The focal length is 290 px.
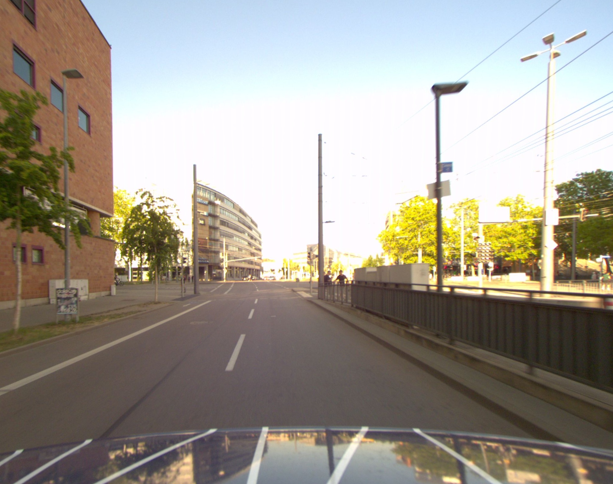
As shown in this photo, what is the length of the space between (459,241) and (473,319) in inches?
2982

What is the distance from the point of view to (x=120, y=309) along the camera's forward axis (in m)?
13.8

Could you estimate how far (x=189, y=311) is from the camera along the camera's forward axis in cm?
1381

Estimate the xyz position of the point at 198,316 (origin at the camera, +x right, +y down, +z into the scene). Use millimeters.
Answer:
(-4749, 3228, 12043)

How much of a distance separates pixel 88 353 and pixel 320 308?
9108mm

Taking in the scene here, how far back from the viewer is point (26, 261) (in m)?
13.1

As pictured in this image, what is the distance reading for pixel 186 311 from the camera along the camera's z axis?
13.6m

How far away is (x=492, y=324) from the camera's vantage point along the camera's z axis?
4.18 m

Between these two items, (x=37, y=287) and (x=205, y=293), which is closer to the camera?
(x=37, y=287)

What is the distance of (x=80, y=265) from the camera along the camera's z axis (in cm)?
1749

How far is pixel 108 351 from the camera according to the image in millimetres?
6169

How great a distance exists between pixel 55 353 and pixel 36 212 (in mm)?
4276

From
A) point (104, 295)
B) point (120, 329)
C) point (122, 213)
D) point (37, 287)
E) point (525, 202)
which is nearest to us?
point (120, 329)

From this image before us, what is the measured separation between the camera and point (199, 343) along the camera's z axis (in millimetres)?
6993

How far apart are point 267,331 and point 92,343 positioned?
4813mm

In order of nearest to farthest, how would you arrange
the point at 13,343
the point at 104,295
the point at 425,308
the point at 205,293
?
the point at 425,308 → the point at 13,343 → the point at 104,295 → the point at 205,293

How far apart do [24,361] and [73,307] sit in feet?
13.7

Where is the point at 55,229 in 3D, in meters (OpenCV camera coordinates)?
(-7.83, -0.41, 8.26)

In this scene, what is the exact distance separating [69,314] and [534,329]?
1197cm

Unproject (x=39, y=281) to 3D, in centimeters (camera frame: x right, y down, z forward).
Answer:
(-1438, 205, 1387)

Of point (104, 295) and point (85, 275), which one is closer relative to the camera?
point (85, 275)

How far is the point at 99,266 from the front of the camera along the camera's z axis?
1980 cm
